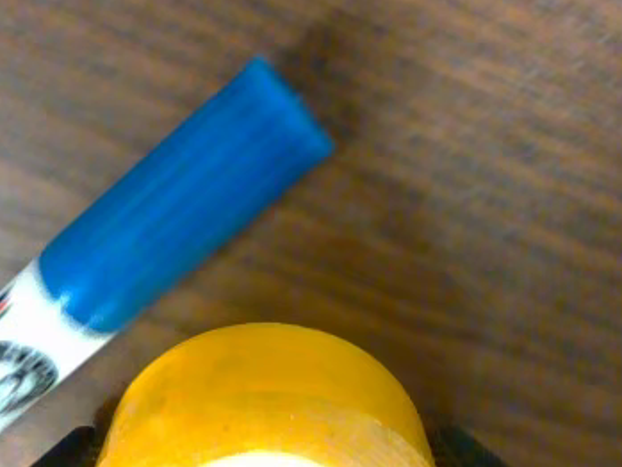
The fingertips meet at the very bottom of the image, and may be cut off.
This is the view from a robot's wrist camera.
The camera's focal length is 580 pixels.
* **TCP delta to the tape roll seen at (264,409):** 0 centimeters left / 2 centimeters up / 1 centimeter back
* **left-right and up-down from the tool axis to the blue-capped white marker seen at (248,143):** 0 centimeters left / 5 centimeters up
